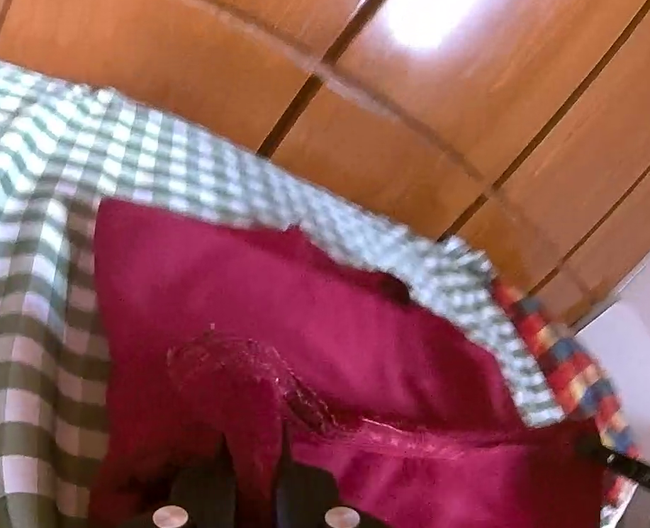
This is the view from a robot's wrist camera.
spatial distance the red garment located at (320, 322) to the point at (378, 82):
396 millimeters
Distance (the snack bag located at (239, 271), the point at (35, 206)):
No snack bag visible
